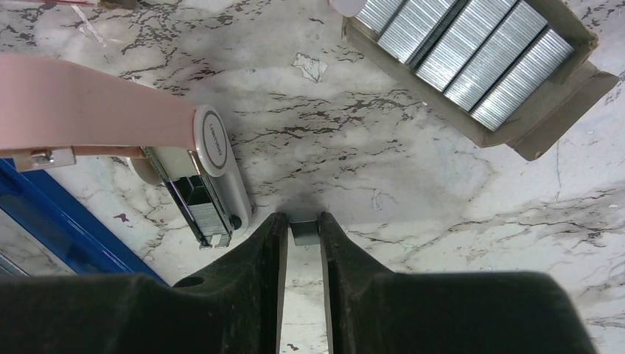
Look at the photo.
Input: Tell me: the staples located at (303, 231) or the pink mini stapler located at (96, 103), which is nearer the camera?
Output: pink mini stapler
Input: Camera-to-pixel (440, 43) range (cm)? Leave out the unit.
Output: 10.2
Input: What depth does the camera see pixel (440, 145) at (cm)? Leave out the unit.
Output: 13.0
